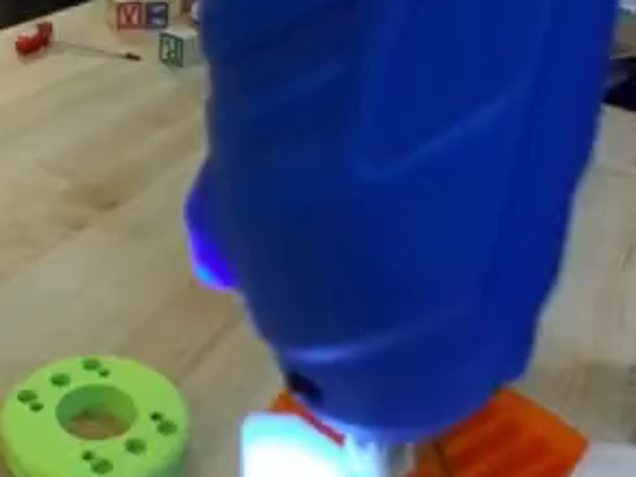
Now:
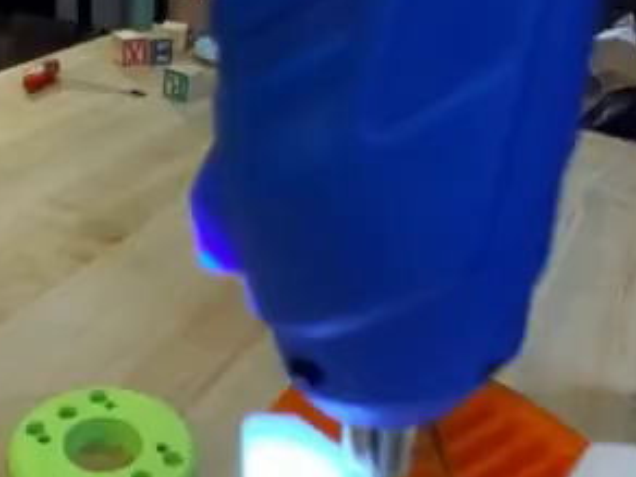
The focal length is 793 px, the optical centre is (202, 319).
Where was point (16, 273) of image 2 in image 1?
[8, 238]
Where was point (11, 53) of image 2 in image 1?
[3, 15]
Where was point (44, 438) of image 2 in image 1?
[37, 406]
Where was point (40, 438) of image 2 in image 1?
[32, 406]
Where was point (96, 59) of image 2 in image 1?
[90, 22]
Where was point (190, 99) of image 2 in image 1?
[186, 64]
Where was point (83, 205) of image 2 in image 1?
[77, 170]
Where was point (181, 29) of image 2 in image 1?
out of view
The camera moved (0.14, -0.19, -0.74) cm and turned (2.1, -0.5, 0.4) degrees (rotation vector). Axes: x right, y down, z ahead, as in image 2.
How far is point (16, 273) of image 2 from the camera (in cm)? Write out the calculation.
Same point in image 1: (8, 238)
Lens distortion: small
Corrected for the turn = (8, 238) rotated by (-2.1, 0.5, -0.4) degrees = (15, 269)
Shift in y = 269 - 273 = -4 px, too small to triangulate
Depth by eye ≈ 53.9 cm
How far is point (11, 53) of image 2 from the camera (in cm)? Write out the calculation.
Same point in image 1: (3, 15)
Lens distortion: small
Corrected for the turn = (3, 15) rotated by (-2.1, 0.5, -0.4) degrees = (11, 50)
Shift in y = 50 - 53 = -3 px, too small to triangulate
Depth by eye ≈ 252.7 cm
